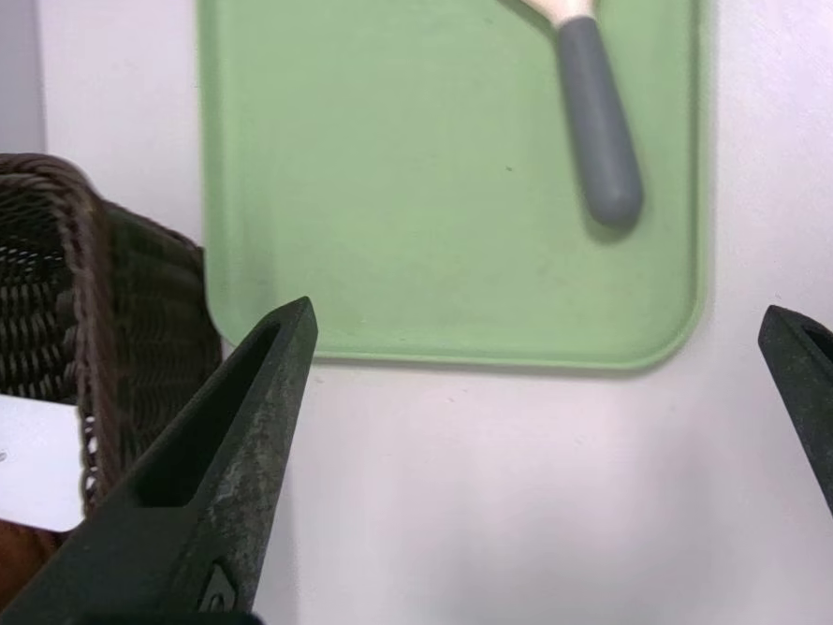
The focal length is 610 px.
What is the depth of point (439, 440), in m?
0.306
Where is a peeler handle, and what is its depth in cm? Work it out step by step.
Location: (600, 140)
Opposite edges: (570, 128), (624, 116)
Size in pixels = √((624 − 570)² + (128 − 116)²) = 55 px
Physical size ≈ 2.2 cm
Distance from the camera = focal length × physical size ÷ size in pixels = 610 × 2.2 ÷ 55 = 24.4 cm
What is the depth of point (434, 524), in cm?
31.2
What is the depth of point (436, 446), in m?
0.307
